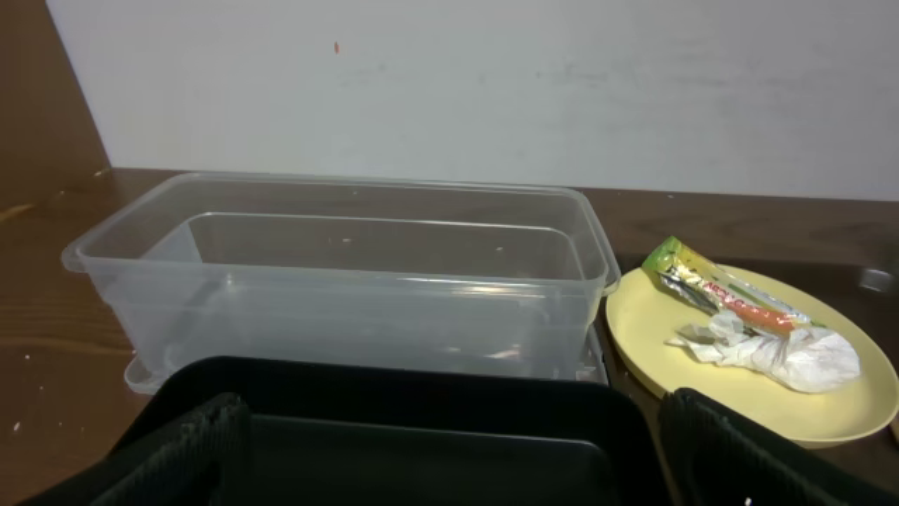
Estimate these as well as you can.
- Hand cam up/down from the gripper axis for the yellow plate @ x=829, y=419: down
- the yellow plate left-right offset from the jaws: right 0.238 m
